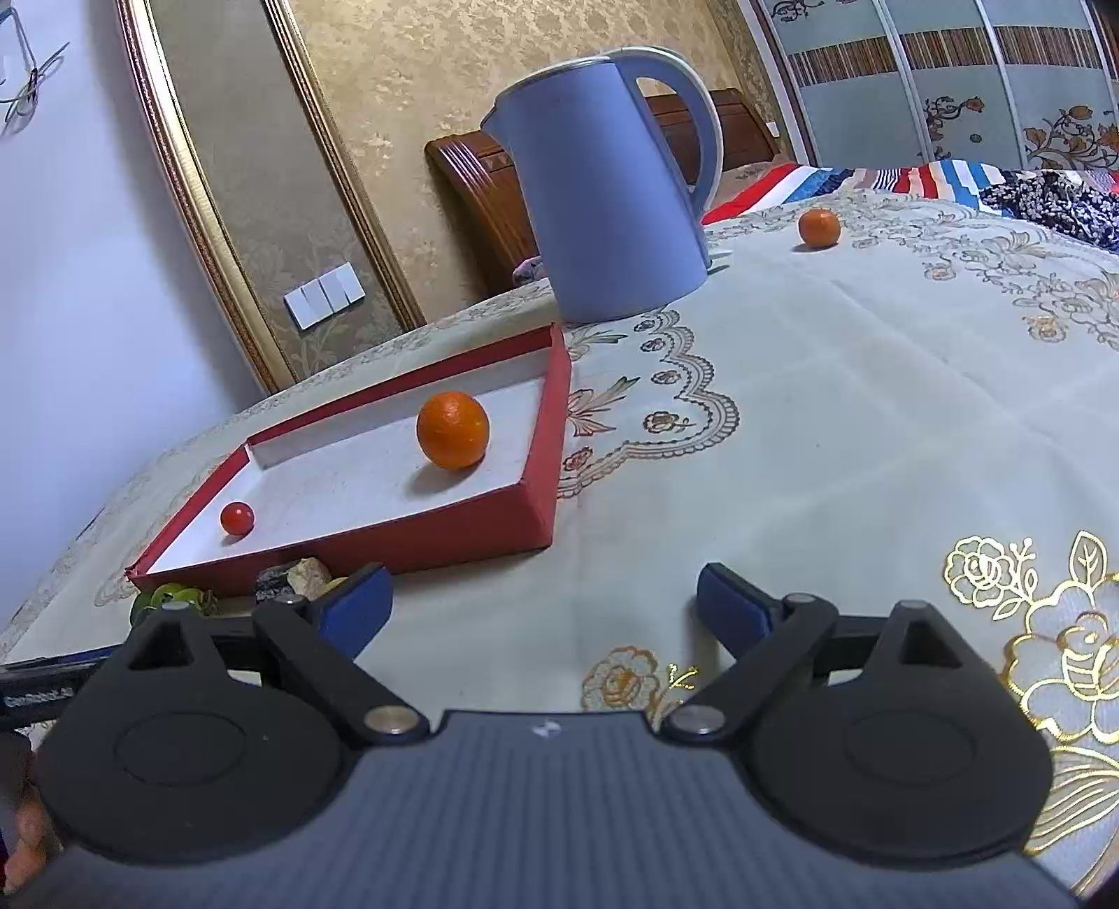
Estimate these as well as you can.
Query: Measuring distance in pixels from the image's bottom edge, which of the blue kettle or the small red tomato @ (238,519) is farther?
Result: The blue kettle.
Query: If the blue kettle got shoved away from the small red tomato @ (238,519), would it move to the right from the camera's view?
Result: Yes.
Query: Trimming a strip off just one side edge, which side, right or left, would you crop to cut out the small red tomato @ (238,519) but keep the small orange @ (452,424)?
Result: Left.
Query: Would the camera flash's light be weaker by the time it reached the small orange @ (452,424) than at the blue kettle?
Result: No.
